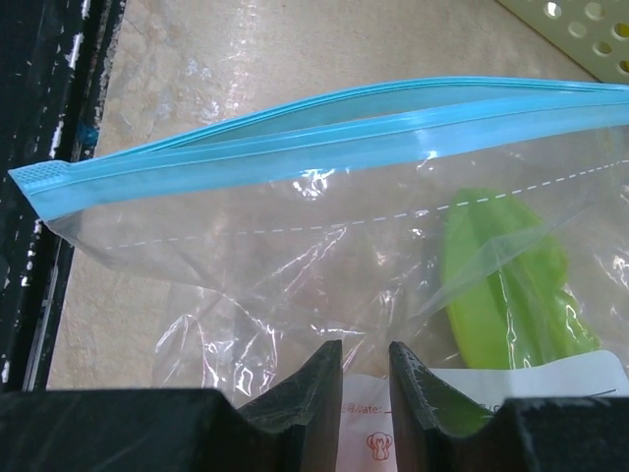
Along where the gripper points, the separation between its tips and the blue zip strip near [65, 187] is 0.5 in.
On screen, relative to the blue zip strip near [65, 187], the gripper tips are lower.
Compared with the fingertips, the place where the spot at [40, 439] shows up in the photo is lower.
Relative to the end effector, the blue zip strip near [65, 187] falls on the left.
